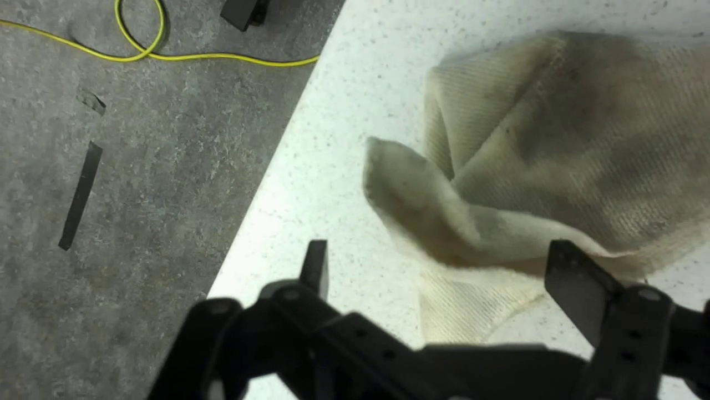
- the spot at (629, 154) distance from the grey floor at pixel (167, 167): 1.341 m
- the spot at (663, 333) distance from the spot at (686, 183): 0.115 m
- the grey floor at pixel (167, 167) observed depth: 1.302 m
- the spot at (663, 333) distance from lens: 0.092 m
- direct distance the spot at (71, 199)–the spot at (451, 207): 1.642 m
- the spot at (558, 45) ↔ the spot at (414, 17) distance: 0.063 m
